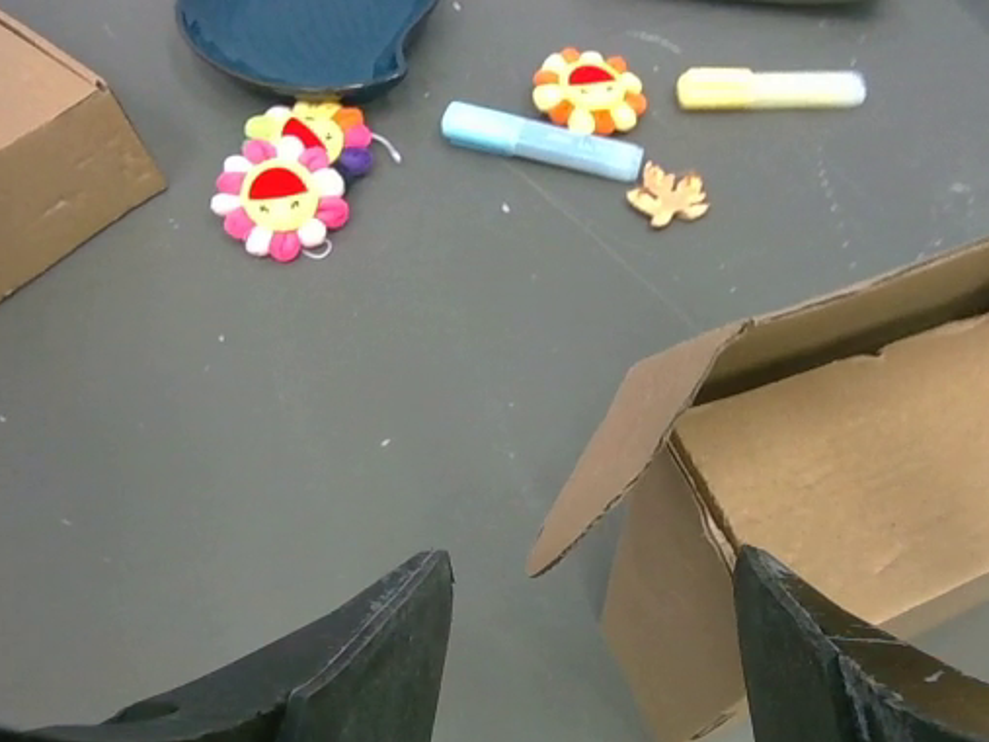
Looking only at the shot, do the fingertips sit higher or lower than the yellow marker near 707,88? Lower.
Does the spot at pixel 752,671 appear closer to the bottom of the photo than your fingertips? Yes.
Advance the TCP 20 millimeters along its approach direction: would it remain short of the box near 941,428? Yes.
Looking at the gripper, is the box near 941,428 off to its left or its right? Right.
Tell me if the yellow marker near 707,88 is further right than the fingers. Yes.
